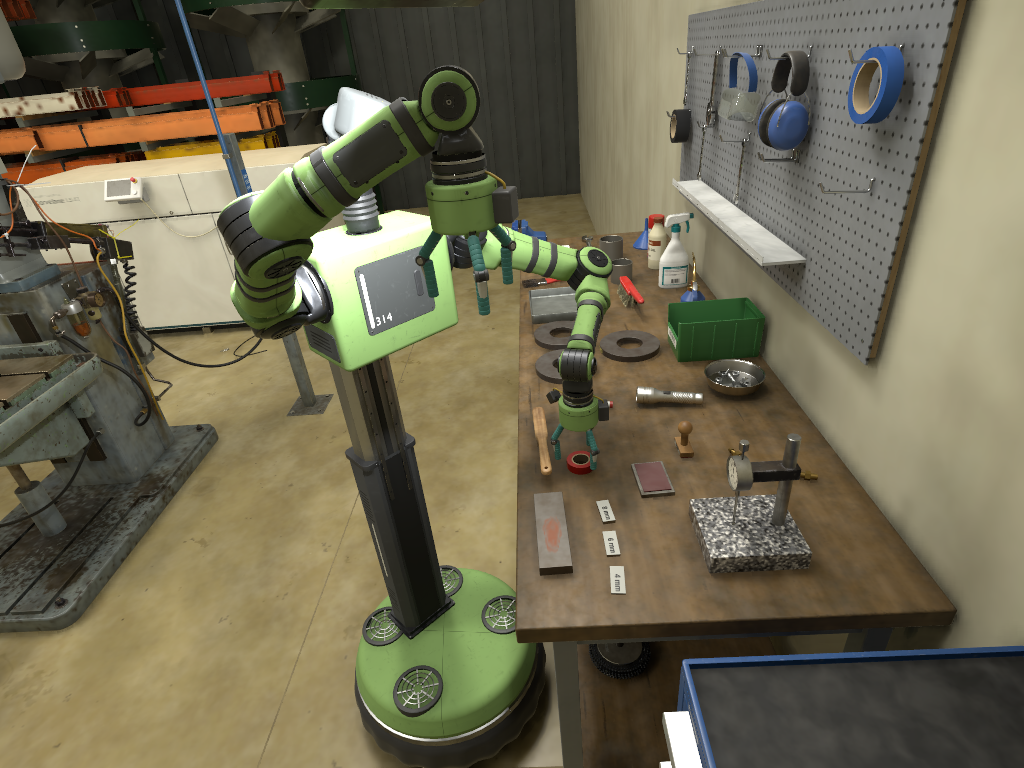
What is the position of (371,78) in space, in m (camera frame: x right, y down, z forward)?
(-1.694, -3.684, 6.955)

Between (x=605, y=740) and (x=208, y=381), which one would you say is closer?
(x=605, y=740)

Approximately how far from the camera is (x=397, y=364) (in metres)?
3.795

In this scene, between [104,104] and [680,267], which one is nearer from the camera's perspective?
[680,267]

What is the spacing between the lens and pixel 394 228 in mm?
1077

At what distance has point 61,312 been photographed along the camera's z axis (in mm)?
2311

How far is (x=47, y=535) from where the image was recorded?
2.480 metres

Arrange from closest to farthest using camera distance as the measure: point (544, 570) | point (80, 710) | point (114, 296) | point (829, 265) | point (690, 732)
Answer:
1. point (690, 732)
2. point (544, 570)
3. point (829, 265)
4. point (80, 710)
5. point (114, 296)

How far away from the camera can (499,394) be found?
334.8 centimetres

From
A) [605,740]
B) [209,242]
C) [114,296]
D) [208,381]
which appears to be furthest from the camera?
[209,242]

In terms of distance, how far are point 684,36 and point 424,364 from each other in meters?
2.315

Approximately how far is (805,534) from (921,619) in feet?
0.683

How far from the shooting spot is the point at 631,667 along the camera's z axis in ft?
5.028

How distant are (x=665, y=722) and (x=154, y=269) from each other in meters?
4.690

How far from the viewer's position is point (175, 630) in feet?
6.921

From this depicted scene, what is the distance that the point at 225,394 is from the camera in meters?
3.650

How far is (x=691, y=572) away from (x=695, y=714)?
30.3 centimetres

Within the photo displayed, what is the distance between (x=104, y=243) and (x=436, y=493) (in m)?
1.837

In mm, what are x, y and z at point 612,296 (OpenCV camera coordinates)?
(372, -324, 2133)

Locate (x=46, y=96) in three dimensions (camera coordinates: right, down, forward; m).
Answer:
(-3.590, -2.217, 4.448)

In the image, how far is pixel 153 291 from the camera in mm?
4351

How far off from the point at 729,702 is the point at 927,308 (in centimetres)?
68.8
